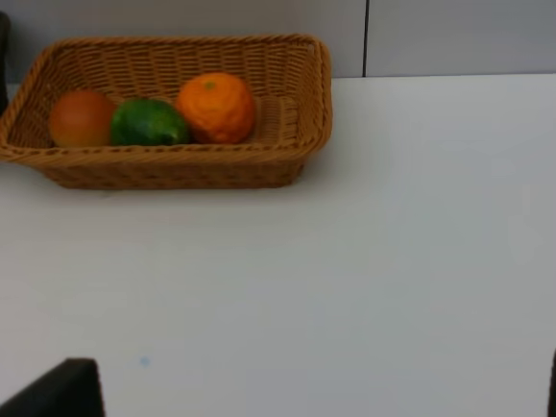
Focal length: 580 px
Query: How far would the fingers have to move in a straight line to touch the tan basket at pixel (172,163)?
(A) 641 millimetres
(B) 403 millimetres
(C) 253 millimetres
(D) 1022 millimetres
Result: B
